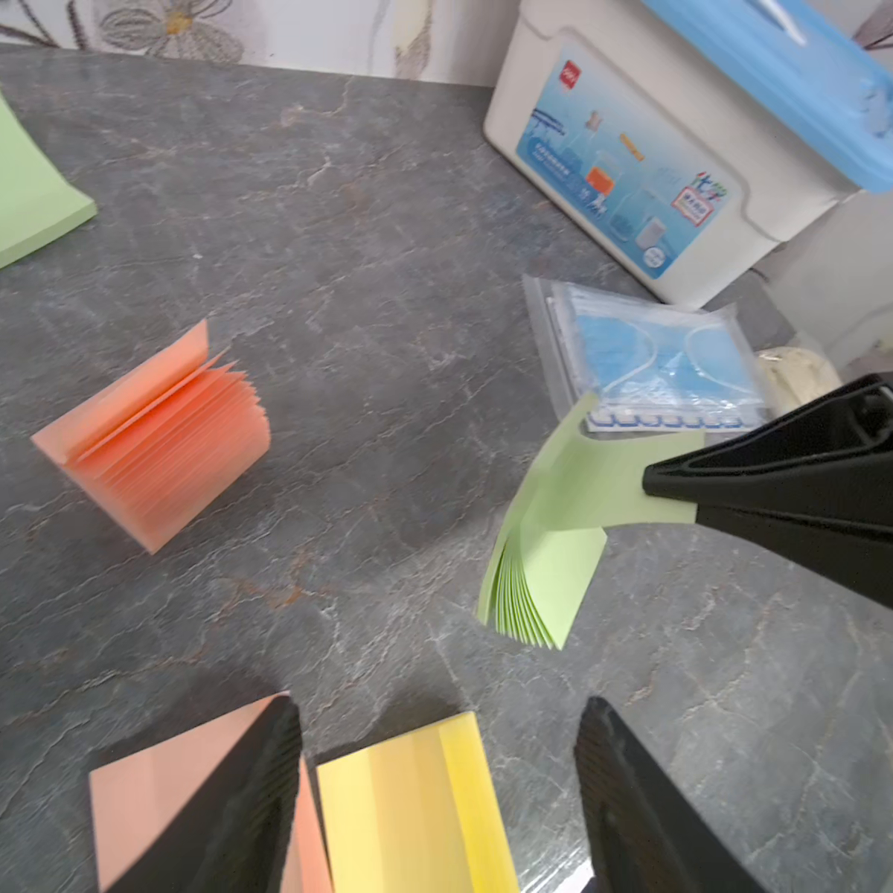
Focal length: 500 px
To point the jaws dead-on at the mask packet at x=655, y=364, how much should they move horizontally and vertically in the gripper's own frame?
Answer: right: 18.6 cm, then down: 4.4 cm
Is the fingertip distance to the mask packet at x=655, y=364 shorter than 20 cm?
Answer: no
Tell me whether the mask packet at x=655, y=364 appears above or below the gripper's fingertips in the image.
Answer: above
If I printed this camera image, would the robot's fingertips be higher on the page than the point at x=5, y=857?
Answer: yes
